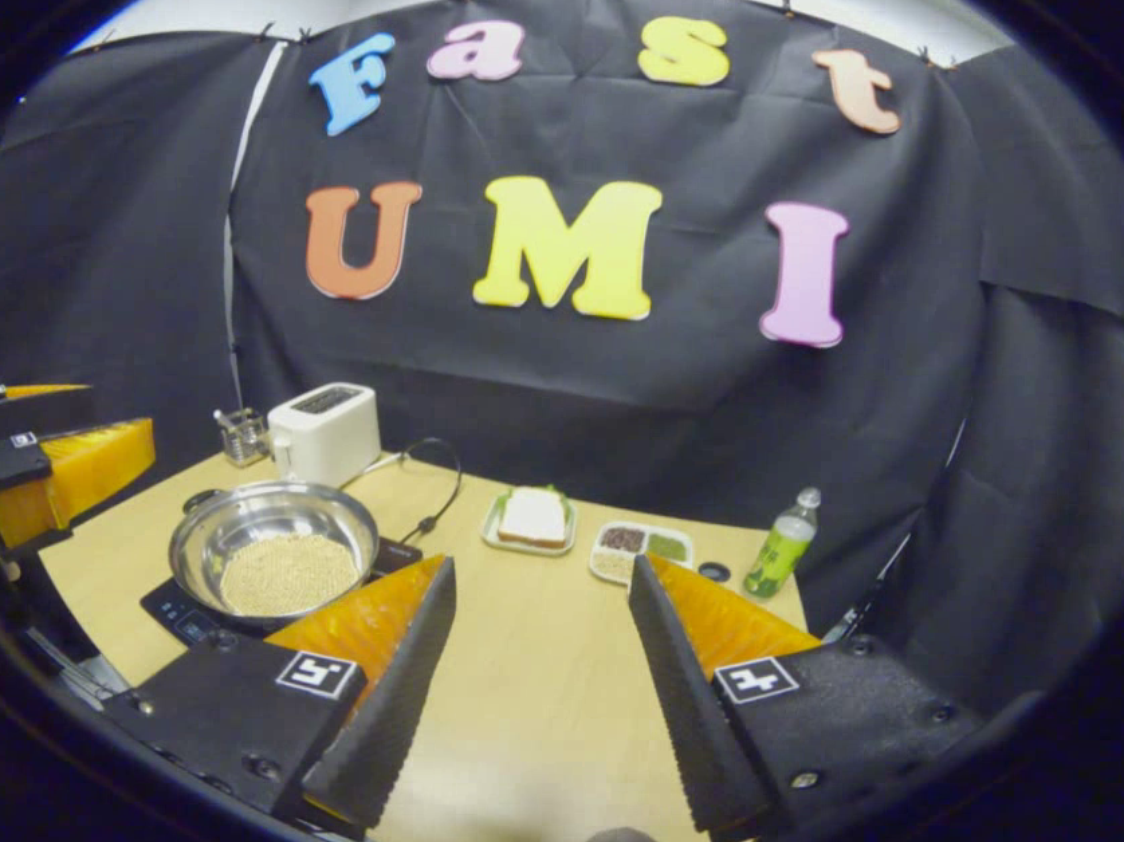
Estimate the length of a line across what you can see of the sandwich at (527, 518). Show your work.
Real size ≈ 10.7 cm
Opposite edges: (500, 518), (566, 518)
Apparent size = 566 - 500 = 66 px
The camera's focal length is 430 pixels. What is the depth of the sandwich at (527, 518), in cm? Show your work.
Depth = focal length * real size / apparent size = 430 * 10.7 / 66 = 69.7 cm
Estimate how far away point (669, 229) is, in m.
0.761
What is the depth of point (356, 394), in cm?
82.6
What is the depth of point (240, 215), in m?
0.901
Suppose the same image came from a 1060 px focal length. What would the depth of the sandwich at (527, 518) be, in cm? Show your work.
Depth = focal length * real size / apparent size = 1060 * 10.7 / 66 = 171.8 cm
